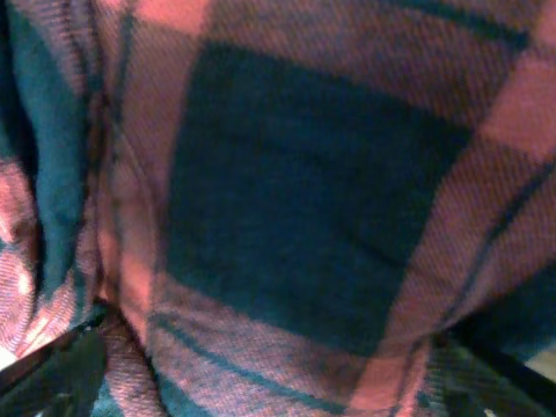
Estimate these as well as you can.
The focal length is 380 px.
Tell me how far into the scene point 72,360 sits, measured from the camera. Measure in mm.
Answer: 81 millimetres from the camera.
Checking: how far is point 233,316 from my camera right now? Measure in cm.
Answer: Maybe 8 centimetres.
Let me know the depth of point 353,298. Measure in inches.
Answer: It's about 3 inches away.
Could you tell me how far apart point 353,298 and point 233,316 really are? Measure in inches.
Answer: Close to 1 inch.
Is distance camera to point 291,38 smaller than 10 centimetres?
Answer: yep
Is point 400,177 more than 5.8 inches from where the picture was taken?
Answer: nope
